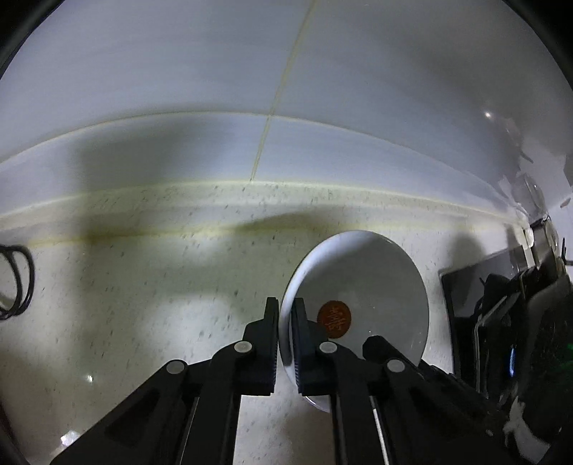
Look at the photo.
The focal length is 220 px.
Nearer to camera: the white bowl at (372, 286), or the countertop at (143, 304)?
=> The countertop
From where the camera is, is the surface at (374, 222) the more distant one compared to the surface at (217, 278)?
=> Yes
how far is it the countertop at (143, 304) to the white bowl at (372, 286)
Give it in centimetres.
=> About 14.3 centimeters
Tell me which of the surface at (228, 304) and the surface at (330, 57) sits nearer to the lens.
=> The surface at (330, 57)
